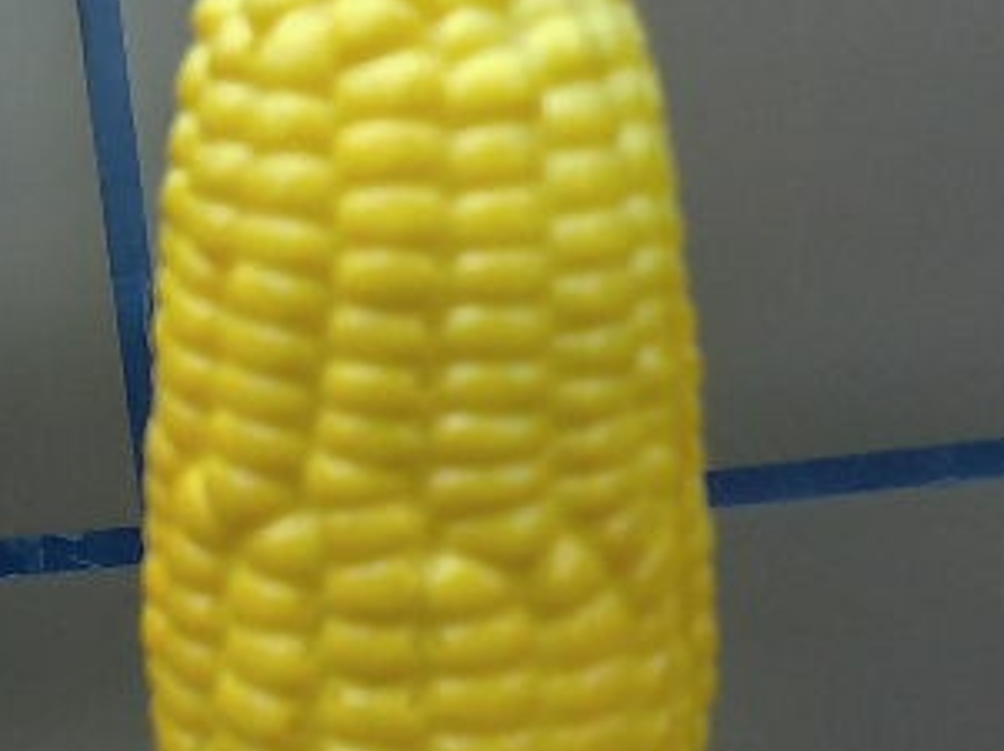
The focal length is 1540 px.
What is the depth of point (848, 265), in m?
0.36
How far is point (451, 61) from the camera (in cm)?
9.9
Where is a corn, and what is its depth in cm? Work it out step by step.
Pixel: (431, 642)
Endpoints: (158, 317), (692, 317)
Size in the image = 692 − 158 = 534 px
True size ≈ 3.8 cm
Depth = focal length × true size / size in the image = 1540 × 3.8 / 534 = 11.0 cm
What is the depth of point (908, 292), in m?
0.37
